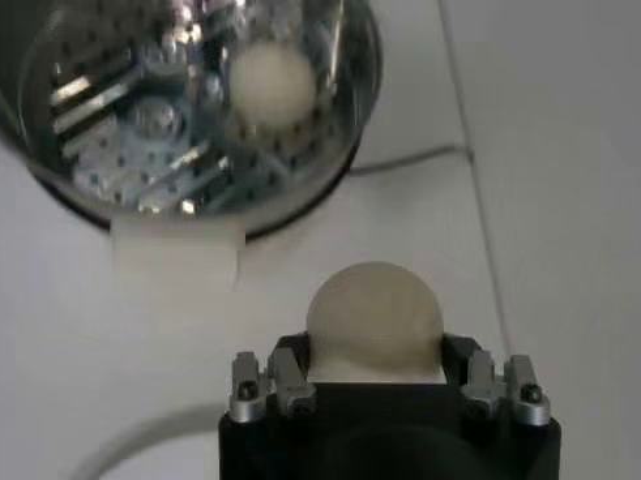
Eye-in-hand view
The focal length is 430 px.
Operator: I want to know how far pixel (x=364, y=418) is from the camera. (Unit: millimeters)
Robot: 145 mm
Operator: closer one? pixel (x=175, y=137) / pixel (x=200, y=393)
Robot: pixel (x=175, y=137)
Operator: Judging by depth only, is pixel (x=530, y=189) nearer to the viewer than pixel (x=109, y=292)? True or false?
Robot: false
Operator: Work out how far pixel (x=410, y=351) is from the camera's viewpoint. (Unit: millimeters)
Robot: 221 mm
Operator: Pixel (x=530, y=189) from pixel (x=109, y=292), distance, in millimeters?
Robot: 546 mm
